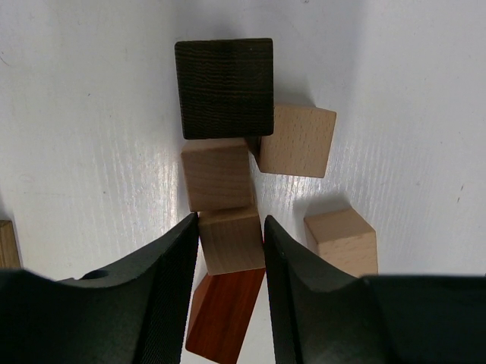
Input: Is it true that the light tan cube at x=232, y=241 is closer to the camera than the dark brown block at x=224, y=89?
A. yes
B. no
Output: B. no
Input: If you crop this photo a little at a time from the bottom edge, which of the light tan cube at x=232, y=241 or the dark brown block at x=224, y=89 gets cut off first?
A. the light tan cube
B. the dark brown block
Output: A. the light tan cube
